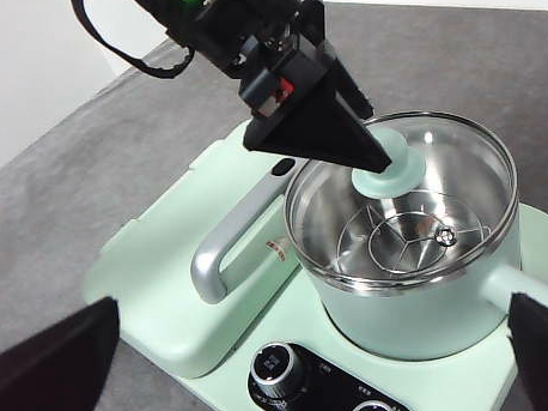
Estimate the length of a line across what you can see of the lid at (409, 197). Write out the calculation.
Actual span ≈ 15.3 cm
Edges: (306, 266), (498, 140)
Apparent span = √((498 - 306)² + (266 - 140)²) = 230 px
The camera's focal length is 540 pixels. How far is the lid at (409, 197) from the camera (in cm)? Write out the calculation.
Depth = focal length · actual span / apparent span = 540 · 15.3 / 230 = 35.9 cm
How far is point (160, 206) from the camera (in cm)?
51.7
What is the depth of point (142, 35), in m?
1.384
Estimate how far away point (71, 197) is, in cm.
73.9
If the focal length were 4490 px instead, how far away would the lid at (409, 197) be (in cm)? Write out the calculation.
Depth = focal length · actual span / apparent span = 4490 · 15.3 / 230 = 298.7 cm
